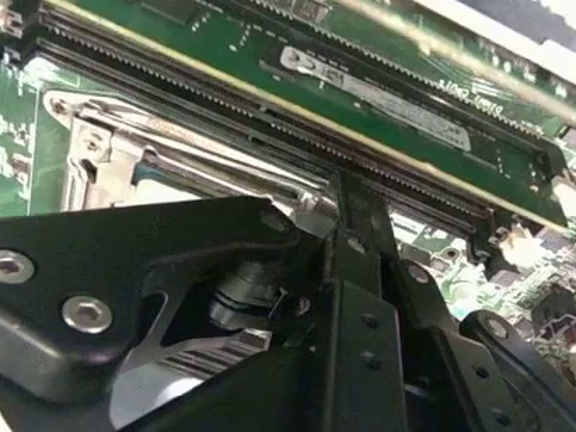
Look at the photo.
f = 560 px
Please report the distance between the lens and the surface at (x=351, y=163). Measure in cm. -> ~15.8 cm
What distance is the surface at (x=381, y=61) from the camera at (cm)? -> ~14.0 cm
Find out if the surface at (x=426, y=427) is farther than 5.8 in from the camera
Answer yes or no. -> No
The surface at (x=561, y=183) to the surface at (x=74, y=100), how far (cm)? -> ~13.3 cm
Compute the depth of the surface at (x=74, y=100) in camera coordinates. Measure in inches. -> ~6.4 in
